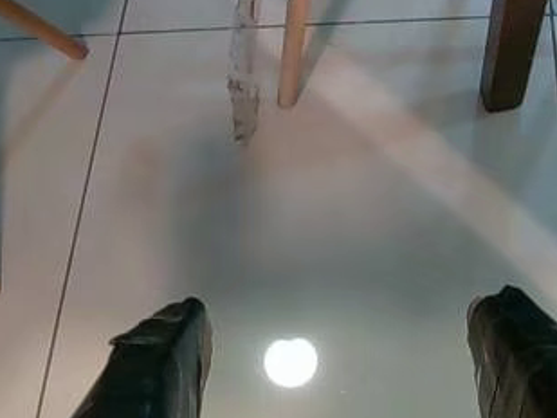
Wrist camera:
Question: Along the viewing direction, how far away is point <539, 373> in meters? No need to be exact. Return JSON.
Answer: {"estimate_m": 0.08}

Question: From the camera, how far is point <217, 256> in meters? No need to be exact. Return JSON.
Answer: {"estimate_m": 0.81}

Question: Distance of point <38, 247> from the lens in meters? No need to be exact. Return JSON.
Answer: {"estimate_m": 0.84}

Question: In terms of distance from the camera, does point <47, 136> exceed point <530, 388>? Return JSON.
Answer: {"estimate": true}

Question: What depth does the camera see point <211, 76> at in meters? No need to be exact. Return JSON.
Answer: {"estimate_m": 0.91}

